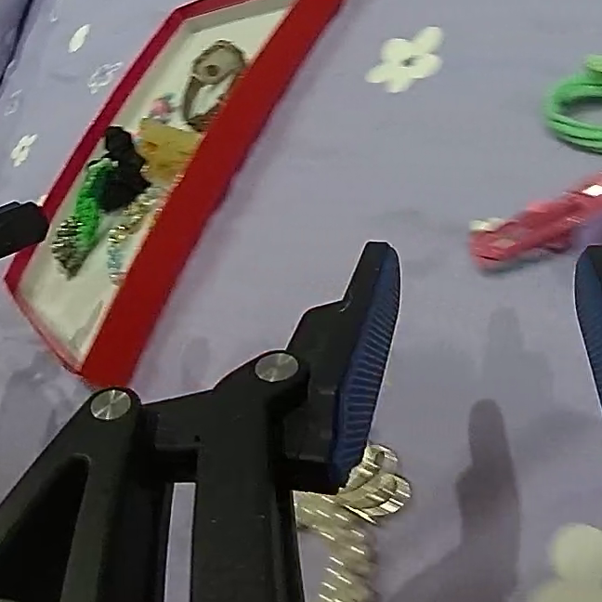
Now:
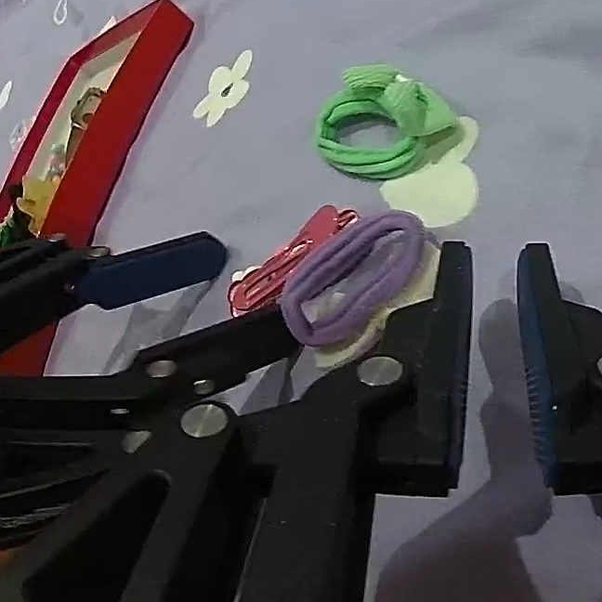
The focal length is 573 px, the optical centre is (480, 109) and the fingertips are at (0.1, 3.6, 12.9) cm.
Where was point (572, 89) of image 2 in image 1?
out of view
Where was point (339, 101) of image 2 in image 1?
[574, 83]
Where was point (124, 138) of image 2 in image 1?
[273, 96]
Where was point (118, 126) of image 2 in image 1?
[270, 84]
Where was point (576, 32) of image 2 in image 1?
out of view
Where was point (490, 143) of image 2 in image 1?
out of view
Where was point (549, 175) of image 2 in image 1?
out of view
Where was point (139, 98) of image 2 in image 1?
[292, 58]
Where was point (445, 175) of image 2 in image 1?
out of view
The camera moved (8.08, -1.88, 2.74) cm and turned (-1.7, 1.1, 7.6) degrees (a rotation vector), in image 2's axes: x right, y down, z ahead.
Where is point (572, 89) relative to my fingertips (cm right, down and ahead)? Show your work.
In image 1: out of view, so can't triangulate
Depth by eye ~ 16.8 cm
Right of the camera = (x - centre x) * depth / focal length = (572 - 480) * 16.8 / 573 = 2.7 cm
Down from the camera = (y - centre y) * depth / focal length = (89 - 109) * 16.8 / 573 = -0.6 cm
From the fingertips = (right, down, depth) - fingertips = (2.7, -0.6, 16.8) - (0.1, 3.6, 12.9) = (2.6, -4.2, 3.9) cm
Between the fingers? no
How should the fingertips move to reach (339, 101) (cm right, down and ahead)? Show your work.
In image 1: (574, 83)
Lens distortion: small
Without the rotation = (574, 83) rotated by (1.7, -1.1, -7.6) degrees = (558, 55)
Shift in x = 558 - 339 = 219 px
Pixels from centre = 558 - 480 = 78 px
Depth = (focal length * move right - pixels from centre * move ahead) / shift = (573 * 8.08 - 78 * 2.74) / 219 = (4629.84 - 213.72) / 219 = 4416.12 / 219 = 20.2 cm
Right of the camera = (x - centre x) * depth / focal length = (339 - 480) * 20.2 / 573 = -5.0 cm
Down from the camera = (y - centre y) * depth / focal length = (101 - 109) * 20.2 / 573 = -0.3 cm
From the fingertips = (right, down, depth) - fingertips = (-5.0, -0.3, 20.2) - (0.1, 3.6, 12.9) = (-5.1, -3.9, 7.3) cm
Between the fingers? no
